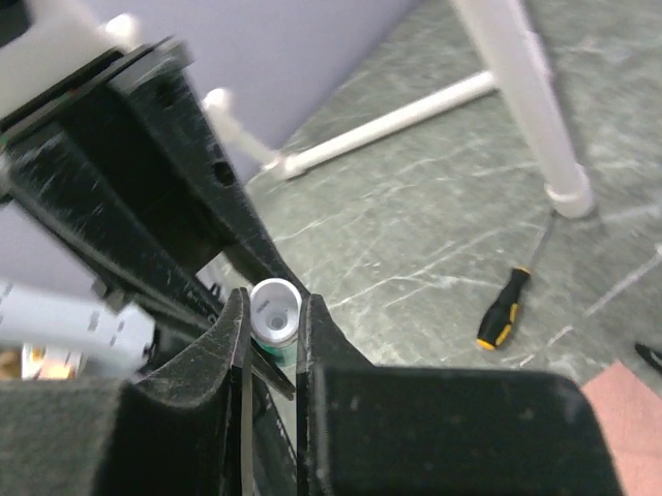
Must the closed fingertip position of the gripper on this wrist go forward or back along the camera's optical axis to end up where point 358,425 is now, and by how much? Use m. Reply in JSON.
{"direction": "back", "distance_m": 0.117}

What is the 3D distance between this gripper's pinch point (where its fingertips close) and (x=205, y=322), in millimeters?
34

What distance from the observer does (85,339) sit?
1.513 ft

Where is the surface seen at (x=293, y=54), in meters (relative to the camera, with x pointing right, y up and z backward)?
(-0.059, 0.299, -0.687)

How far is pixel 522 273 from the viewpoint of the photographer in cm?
44.4

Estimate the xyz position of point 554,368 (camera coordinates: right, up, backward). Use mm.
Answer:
(199, -107, -411)

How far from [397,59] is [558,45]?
226 mm

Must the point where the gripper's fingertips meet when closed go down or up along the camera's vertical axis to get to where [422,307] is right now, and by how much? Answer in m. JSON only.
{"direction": "down", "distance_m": 0.048}

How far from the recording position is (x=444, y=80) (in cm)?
61.3

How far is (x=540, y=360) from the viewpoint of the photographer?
420 millimetres

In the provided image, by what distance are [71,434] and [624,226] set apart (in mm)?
488

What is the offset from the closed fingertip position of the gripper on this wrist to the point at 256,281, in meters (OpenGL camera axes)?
(-0.017, 0.004, -0.040)

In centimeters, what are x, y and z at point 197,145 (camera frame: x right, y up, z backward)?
(-4.6, 3.6, -15.2)

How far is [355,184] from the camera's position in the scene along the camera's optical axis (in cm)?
63.2

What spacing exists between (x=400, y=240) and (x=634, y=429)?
288mm

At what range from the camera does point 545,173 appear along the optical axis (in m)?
0.40

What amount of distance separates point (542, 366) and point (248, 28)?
0.57m

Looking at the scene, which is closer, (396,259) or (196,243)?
(196,243)

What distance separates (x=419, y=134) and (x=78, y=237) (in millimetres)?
525

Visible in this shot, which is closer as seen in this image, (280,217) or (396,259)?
(396,259)

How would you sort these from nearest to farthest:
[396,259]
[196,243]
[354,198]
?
[196,243] < [396,259] < [354,198]

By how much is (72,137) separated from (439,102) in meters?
0.51

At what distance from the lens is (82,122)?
137mm

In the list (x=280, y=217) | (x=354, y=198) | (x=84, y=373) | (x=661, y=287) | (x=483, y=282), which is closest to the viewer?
(x=661, y=287)

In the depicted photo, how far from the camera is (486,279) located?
477mm

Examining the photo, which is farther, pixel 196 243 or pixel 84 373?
pixel 84 373

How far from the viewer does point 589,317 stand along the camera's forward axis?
16.21 inches
